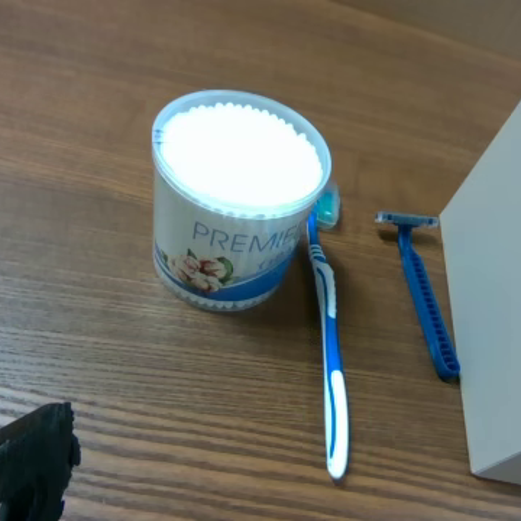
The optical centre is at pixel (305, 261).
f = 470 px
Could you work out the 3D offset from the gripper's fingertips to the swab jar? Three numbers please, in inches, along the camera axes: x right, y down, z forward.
(-1.1, -3.3, 4.5)
